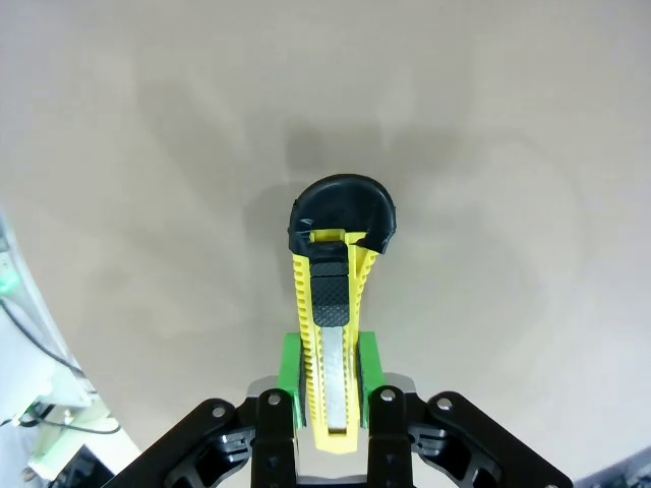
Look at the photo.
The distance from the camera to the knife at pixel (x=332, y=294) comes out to 5.4 in.
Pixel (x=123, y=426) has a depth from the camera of 9.3 in.
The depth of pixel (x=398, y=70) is 5.2 in.
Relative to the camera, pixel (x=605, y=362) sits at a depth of 7.7 in.
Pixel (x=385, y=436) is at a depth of 3.8 in.
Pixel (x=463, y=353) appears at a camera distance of 7.5 in.
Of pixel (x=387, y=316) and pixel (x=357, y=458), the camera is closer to pixel (x=387, y=316).
